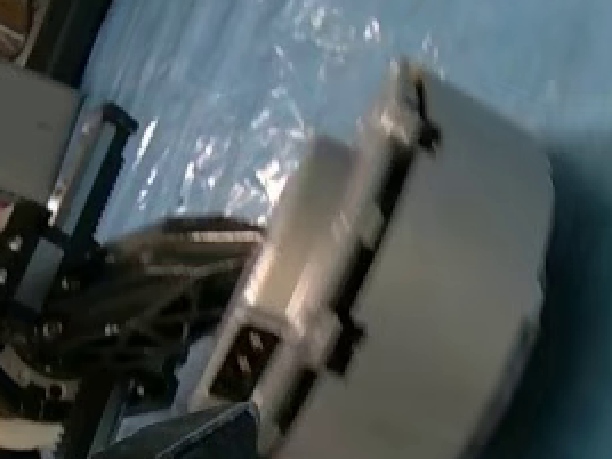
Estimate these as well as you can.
estimated depth of the surface at (592, 67) - 18.2 centimetres
the surface at (71, 282) depth (from camera) - 24.4 centimetres
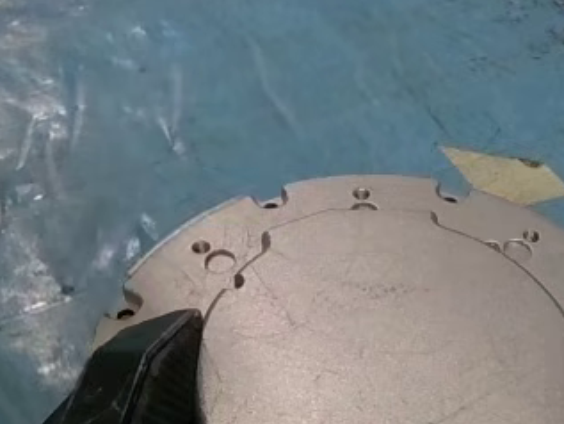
estimated depth of the surface at (474, 341) - 9.6 centimetres
the surface at (303, 282) depth (from camera) - 10.5 centimetres
